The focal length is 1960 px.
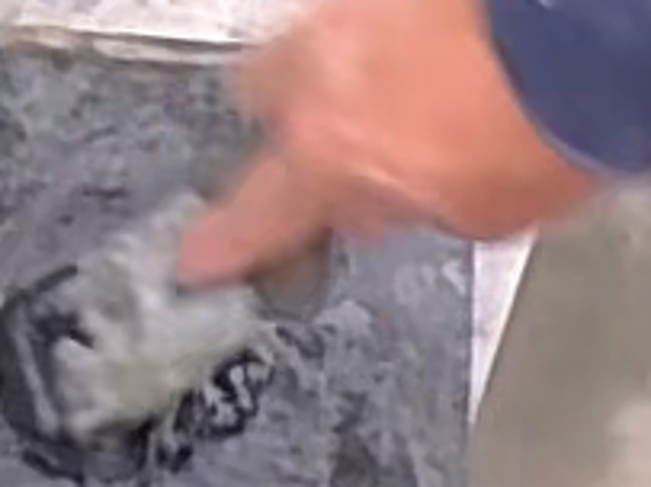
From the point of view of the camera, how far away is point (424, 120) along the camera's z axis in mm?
435

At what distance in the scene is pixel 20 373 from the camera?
558mm

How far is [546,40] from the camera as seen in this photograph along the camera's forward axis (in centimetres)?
42.3

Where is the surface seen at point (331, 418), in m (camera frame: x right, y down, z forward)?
(0.002, 0.051, 0.581)

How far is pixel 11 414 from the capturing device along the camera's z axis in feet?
1.84

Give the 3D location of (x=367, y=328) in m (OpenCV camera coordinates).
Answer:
(0.012, 0.025, 0.592)

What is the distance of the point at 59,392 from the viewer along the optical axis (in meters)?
0.55

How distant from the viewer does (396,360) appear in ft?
1.93

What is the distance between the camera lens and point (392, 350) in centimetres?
59.0

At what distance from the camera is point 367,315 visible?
593mm

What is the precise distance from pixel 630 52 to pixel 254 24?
26.3cm

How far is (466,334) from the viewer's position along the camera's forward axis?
59.6 centimetres

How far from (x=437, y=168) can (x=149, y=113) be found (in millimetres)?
198

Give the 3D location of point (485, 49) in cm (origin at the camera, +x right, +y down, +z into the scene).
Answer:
(3.5, -4.2, 43.0)
